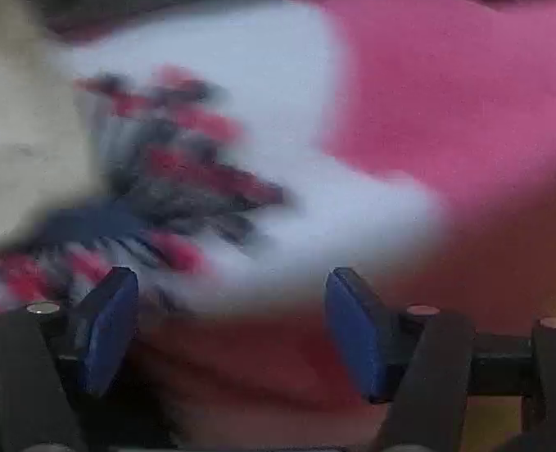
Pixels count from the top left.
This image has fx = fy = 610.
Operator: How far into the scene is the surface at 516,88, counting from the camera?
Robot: around 220 millimetres
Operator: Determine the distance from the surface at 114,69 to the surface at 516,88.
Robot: around 153 millimetres
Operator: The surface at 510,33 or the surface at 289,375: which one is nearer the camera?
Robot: the surface at 289,375
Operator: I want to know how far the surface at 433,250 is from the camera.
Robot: around 190 millimetres
